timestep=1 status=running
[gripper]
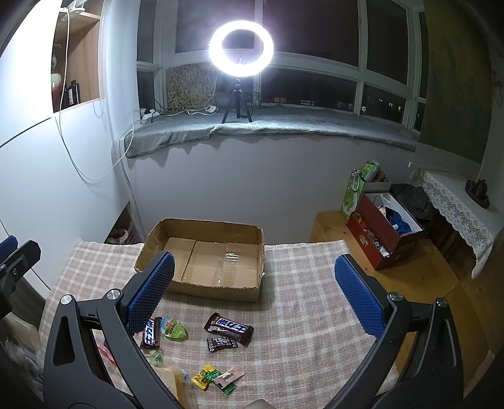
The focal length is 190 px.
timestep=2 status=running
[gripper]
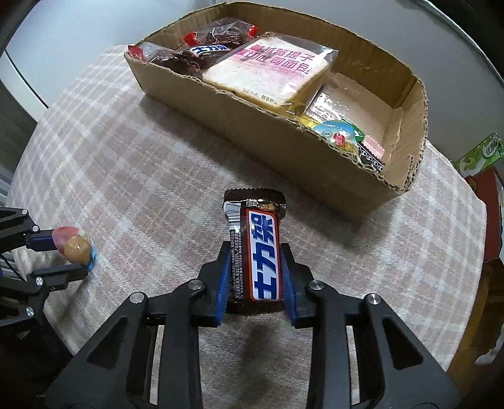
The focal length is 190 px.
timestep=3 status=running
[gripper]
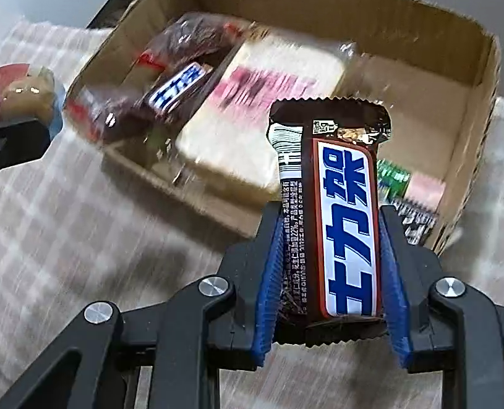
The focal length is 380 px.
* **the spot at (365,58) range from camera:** 25.6cm
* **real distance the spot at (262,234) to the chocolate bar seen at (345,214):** 2.4cm
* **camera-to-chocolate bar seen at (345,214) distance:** 10.5cm
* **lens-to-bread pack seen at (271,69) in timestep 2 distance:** 13.1cm
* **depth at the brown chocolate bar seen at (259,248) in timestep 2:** 10.6cm
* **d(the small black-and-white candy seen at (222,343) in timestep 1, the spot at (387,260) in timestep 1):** 69.0cm
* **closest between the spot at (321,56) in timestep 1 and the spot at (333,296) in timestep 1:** the spot at (333,296) in timestep 1
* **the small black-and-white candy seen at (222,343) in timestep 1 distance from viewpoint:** 26.2cm
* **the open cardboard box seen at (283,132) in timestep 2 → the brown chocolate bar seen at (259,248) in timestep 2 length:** 6.3cm
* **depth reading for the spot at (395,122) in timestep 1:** 145.6cm
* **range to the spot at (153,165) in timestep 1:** 75.6cm
